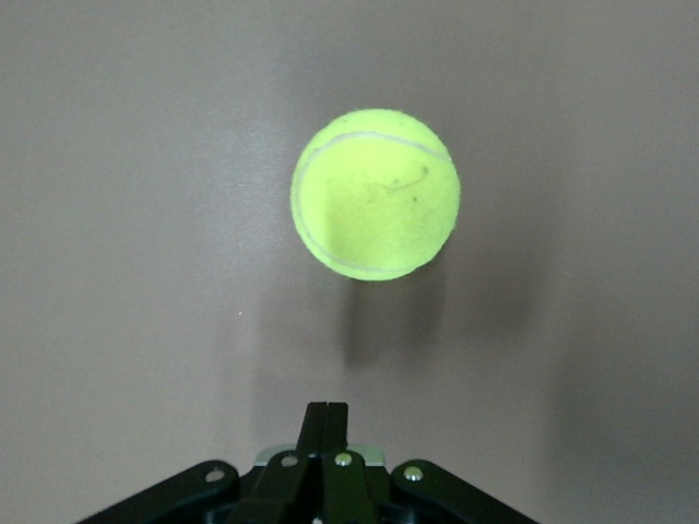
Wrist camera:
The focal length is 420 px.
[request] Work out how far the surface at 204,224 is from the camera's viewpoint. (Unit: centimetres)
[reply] 18.7 cm.
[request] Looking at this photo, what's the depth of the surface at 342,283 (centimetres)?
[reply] 19.1 cm.
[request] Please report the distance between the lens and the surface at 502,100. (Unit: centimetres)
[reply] 18.4 cm.
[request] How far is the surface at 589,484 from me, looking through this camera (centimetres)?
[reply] 20.6 cm.
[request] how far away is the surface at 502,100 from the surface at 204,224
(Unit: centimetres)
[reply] 14.2 cm.
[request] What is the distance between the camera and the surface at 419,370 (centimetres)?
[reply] 19.7 cm.
